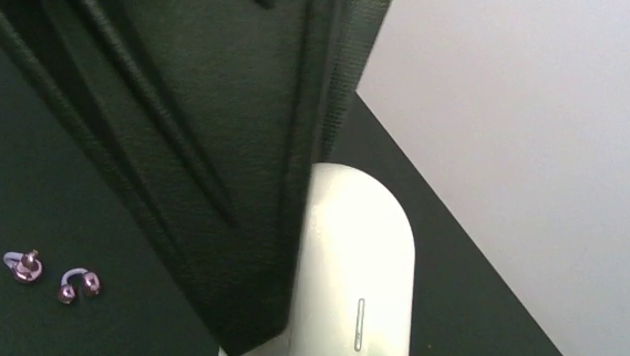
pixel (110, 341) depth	14 in
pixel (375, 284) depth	4 in
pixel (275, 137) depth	3 in
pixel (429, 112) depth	29 in
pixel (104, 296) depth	14 in
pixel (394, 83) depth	29 in
